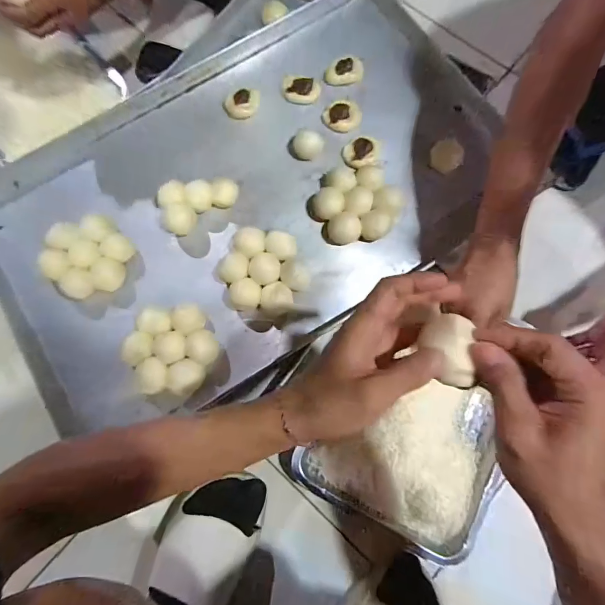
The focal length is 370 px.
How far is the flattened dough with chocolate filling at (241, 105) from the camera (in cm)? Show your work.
Opposite edges: (223, 104), (259, 104)
True size ~ 5.5 cm
Apparent size = 259 - 223 = 36 px
Distance = focal length * true size / apparent size = 370 * 5.5 / 36 = 56.5 cm
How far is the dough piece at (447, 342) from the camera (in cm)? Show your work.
Opposite edges: (445, 313), (445, 385)
True size ~ 5.1 cm
Apparent size = 385 - 313 = 72 px
Distance = focal length * true size / apparent size = 370 * 5.1 / 72 = 26.2 cm
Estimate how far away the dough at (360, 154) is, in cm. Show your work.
Opposite edges: (341, 152), (379, 152)
True size ~ 5.5 cm
Apparent size = 379 - 341 = 38 px
Distance = focal length * true size / apparent size = 370 * 5.5 / 38 = 53.6 cm
